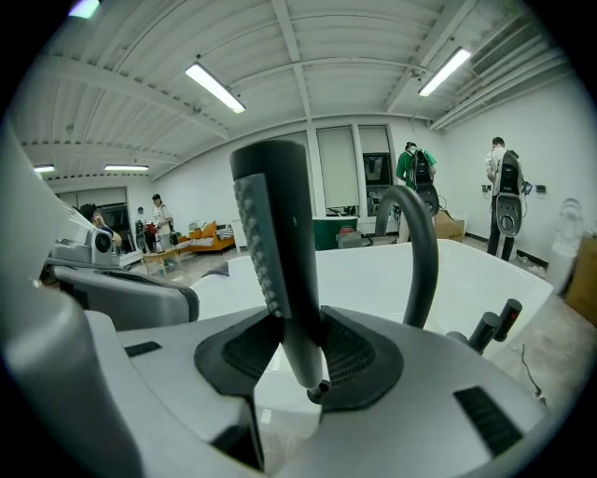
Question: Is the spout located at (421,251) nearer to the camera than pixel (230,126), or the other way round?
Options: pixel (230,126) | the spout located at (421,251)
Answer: the spout located at (421,251)

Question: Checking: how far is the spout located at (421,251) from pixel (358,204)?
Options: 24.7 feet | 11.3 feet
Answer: 11.3 feet

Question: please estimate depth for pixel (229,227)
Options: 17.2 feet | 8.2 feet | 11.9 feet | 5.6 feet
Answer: 11.9 feet

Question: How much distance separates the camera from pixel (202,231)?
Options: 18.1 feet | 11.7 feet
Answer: 11.7 feet

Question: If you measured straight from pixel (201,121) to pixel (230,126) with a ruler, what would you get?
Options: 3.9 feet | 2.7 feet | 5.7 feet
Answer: 2.7 feet

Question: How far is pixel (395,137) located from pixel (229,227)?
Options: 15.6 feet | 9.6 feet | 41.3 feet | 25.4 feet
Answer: 15.6 feet

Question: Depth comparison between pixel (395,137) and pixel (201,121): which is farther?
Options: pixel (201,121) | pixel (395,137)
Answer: pixel (395,137)

